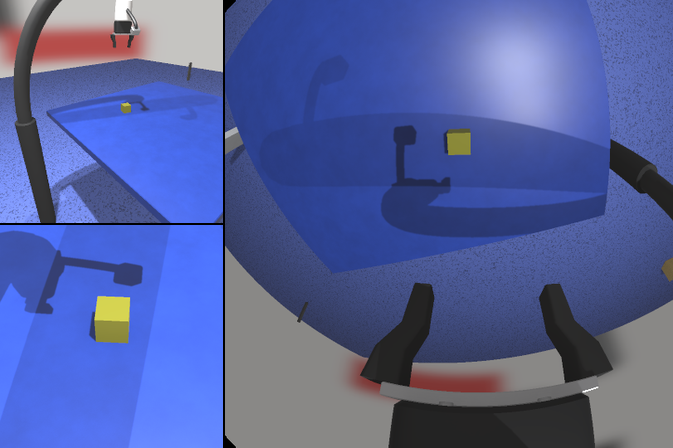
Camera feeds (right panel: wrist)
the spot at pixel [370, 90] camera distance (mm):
300
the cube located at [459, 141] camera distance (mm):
319
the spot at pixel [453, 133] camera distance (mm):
312
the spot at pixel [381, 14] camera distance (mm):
202
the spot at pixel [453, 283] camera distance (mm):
1763
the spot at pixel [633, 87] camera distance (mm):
606
